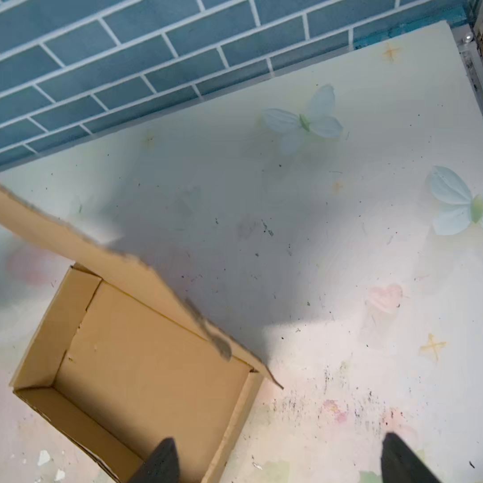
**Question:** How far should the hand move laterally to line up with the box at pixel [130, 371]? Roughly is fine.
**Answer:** left: 19cm

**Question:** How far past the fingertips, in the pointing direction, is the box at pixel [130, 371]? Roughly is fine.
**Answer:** about 25cm

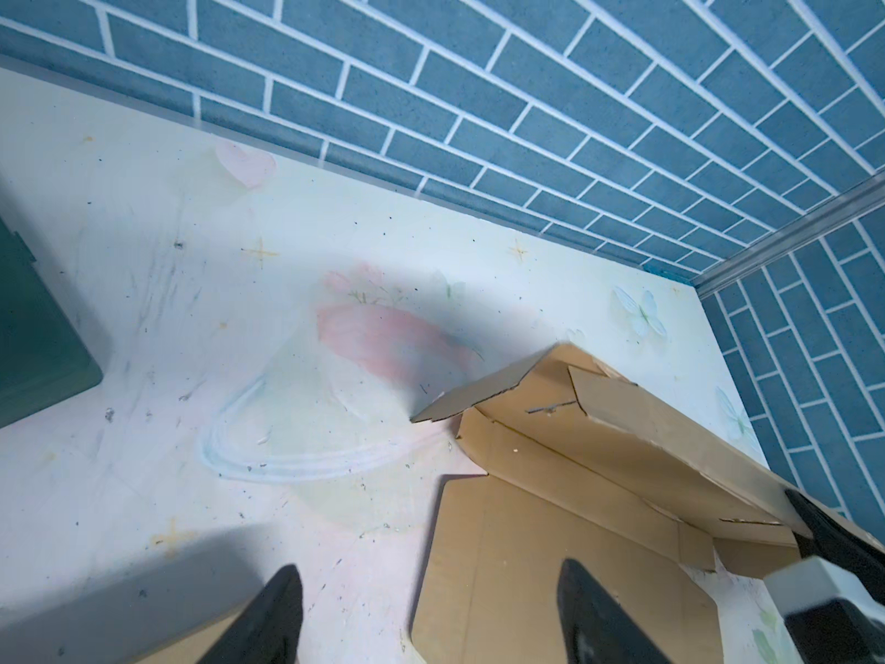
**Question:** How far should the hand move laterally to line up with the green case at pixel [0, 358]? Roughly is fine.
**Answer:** left: 23cm

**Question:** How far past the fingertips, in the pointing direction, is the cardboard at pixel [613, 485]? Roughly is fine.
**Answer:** about 26cm

